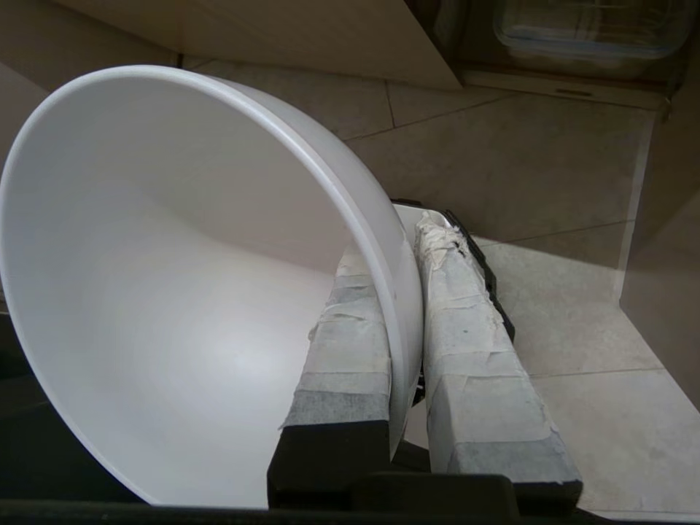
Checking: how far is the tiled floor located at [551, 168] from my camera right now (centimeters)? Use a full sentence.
The tiled floor located at [551, 168] appears at a camera distance of 107.9 cm.
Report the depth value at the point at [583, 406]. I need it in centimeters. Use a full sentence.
From where the picture was taken, the point at [583, 406] is about 111.0 cm away.
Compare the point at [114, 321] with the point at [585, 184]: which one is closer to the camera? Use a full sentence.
The nearer to the camera, of the point at [114, 321] and the point at [585, 184], is the point at [114, 321].
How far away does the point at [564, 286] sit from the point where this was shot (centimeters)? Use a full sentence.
Judging by eye, the point at [564, 286] is 109.8 cm from the camera.
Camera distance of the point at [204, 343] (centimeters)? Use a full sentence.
The z-distance from the camera to the point at [204, 343] is 16.1 cm.
